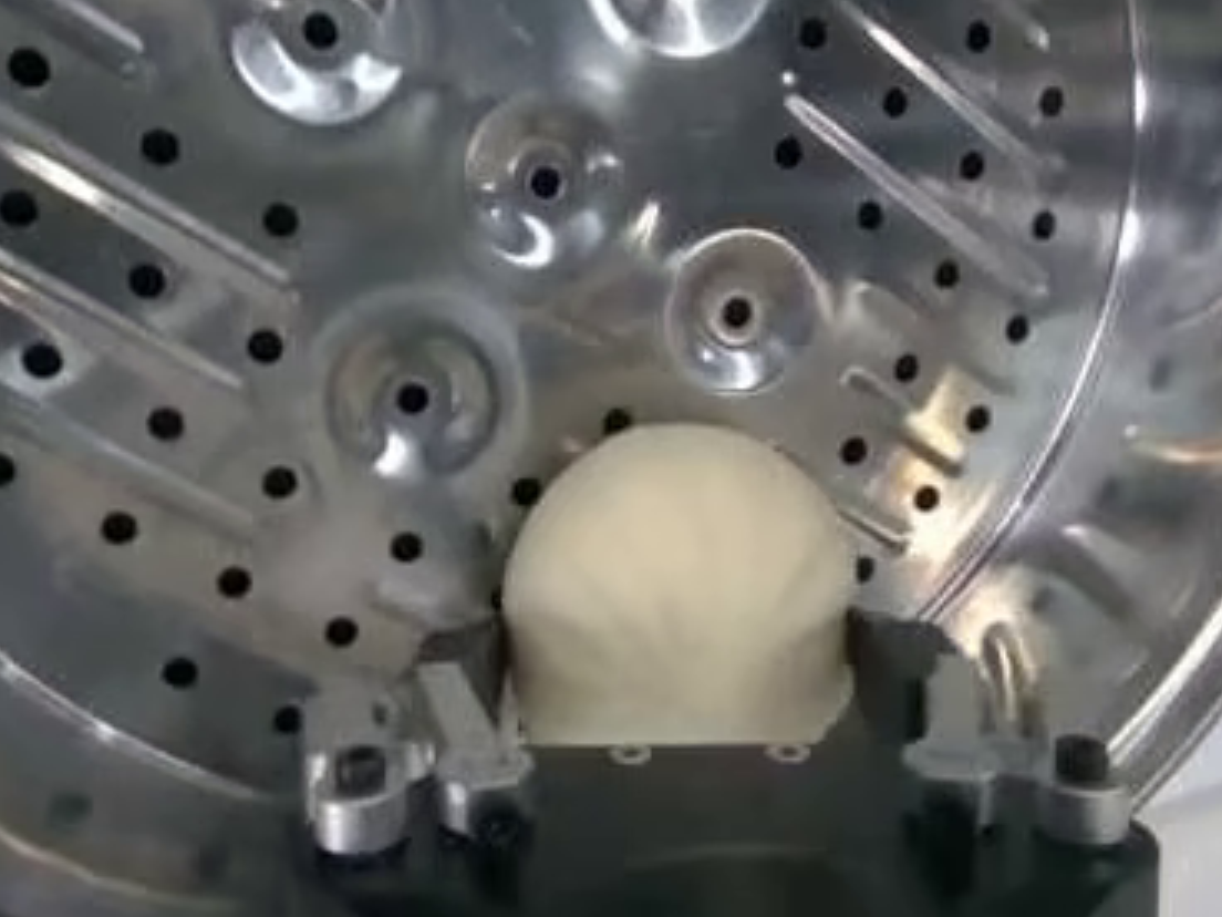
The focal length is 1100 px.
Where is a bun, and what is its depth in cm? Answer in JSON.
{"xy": [675, 576], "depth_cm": 22.7}
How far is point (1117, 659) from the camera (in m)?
0.241
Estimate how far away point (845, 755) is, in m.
0.160
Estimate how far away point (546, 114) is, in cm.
21.5
